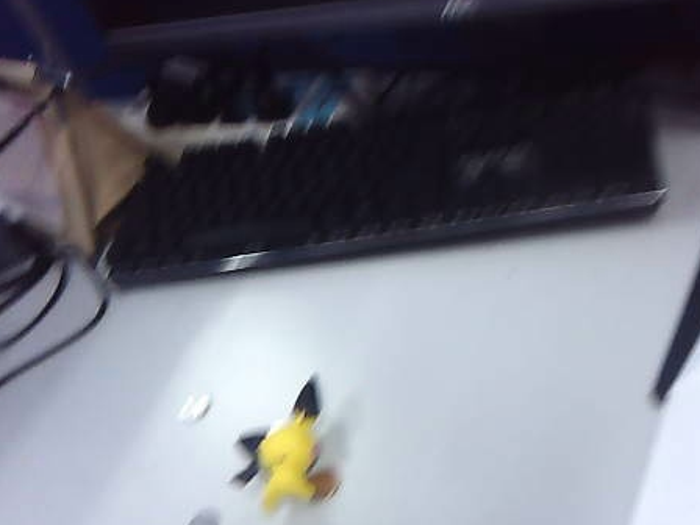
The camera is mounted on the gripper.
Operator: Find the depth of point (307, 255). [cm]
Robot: About 53.9 cm.
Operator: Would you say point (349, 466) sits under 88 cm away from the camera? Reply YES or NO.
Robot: YES.
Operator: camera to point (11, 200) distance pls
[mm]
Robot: About 666 mm.
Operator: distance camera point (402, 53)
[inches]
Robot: About 24.6 in.
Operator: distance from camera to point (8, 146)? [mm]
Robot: About 636 mm.
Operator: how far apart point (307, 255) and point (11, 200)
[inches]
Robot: About 11.8 in.
